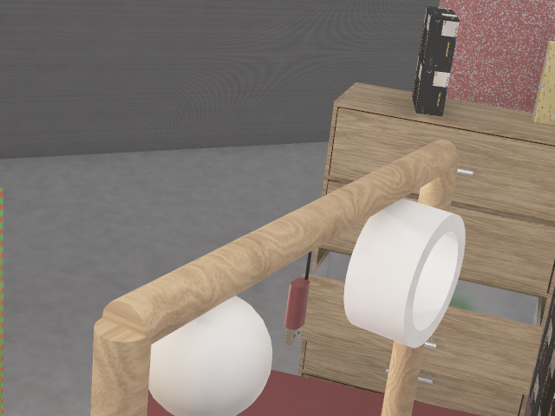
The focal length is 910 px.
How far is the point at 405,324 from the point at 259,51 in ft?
12.134

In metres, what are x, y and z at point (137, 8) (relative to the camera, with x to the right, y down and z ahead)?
(-0.599, -0.855, 3.885)

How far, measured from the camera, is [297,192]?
3.852 meters

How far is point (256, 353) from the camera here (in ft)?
1.561

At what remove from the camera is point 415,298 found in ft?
2.308

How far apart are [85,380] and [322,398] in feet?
4.064

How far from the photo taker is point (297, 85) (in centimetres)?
440.3

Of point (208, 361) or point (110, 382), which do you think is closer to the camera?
point (110, 382)

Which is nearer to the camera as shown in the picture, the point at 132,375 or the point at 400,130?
the point at 132,375

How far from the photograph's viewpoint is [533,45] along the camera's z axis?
2.512m

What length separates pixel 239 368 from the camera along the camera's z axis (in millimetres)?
468

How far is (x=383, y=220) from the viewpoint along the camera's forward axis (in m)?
0.645

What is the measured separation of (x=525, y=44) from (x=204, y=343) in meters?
2.238

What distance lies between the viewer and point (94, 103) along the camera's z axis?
3953mm

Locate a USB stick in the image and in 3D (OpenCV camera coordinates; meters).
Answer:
(296, 308), at (0.012, 0.064, 0.578)

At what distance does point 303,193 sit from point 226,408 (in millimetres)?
3383

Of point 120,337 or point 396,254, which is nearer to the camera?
point 120,337

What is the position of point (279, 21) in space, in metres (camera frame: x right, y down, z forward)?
(0.010, -0.870, 4.228)
